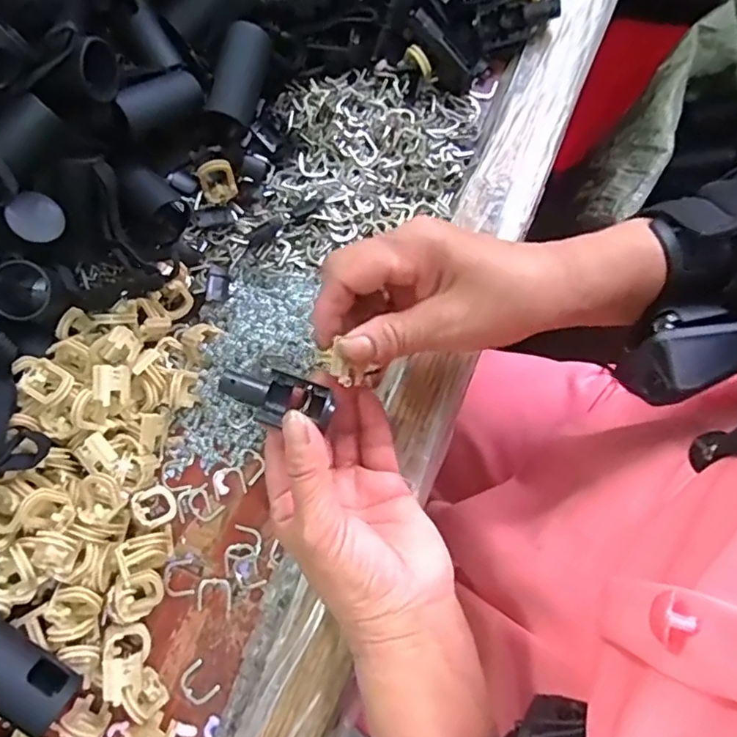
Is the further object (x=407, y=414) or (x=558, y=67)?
(x=558, y=67)

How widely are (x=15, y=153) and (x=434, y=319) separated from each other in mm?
225

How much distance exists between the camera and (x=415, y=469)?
0.319m

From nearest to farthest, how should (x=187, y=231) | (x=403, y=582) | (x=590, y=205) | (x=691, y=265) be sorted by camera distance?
(x=403, y=582), (x=691, y=265), (x=187, y=231), (x=590, y=205)

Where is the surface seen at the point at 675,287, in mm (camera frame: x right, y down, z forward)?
(139, -37, 279)

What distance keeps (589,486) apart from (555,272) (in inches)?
5.20

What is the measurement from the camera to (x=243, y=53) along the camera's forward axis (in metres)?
0.345

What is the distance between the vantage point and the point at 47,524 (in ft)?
0.926

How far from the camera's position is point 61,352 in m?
0.308

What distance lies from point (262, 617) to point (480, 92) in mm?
360

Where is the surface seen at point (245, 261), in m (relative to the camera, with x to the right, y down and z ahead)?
(-0.077, -0.067, 0.349)

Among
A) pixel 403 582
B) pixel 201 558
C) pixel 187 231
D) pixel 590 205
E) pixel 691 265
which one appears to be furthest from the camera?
pixel 590 205

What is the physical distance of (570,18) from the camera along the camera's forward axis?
393mm

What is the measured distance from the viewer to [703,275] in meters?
0.280

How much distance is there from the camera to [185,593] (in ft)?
1.014

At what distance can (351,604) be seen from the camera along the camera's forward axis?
0.235 m

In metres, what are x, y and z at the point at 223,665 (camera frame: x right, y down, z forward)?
(-0.079, 0.160, 0.302)

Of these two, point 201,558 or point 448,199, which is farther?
point 448,199

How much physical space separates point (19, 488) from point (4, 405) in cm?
4.5

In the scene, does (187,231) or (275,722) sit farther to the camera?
(187,231)

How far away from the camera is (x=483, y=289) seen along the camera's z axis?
251 millimetres

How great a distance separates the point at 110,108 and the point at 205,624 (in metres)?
0.287

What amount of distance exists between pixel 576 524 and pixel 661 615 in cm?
14.7
